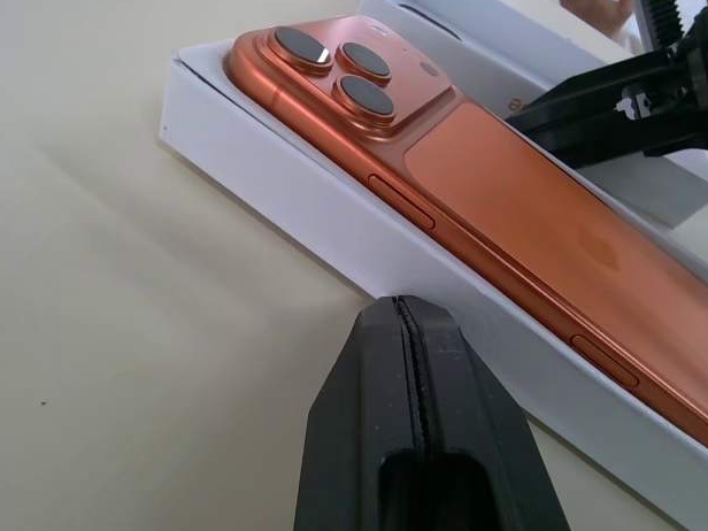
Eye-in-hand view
* **the shallow white box at (331, 210) depth estimate (centimeters):** 9.3
* **more remote of the spot at pixel (394, 89) and the spot at pixel (475, 263):** spot at pixel (394, 89)
* **camera range to the spot at pixel (435, 252) (centimeters):** 8.9
